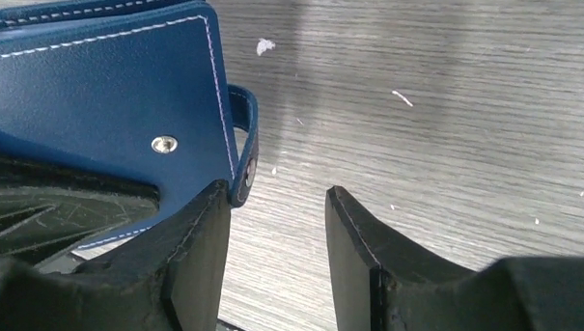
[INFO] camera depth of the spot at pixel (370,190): 8 in.
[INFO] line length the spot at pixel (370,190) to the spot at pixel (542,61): 3 in.
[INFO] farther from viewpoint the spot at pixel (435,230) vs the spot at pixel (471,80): The spot at pixel (435,230).
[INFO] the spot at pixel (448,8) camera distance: 6 in.
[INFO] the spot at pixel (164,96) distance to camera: 5 in.
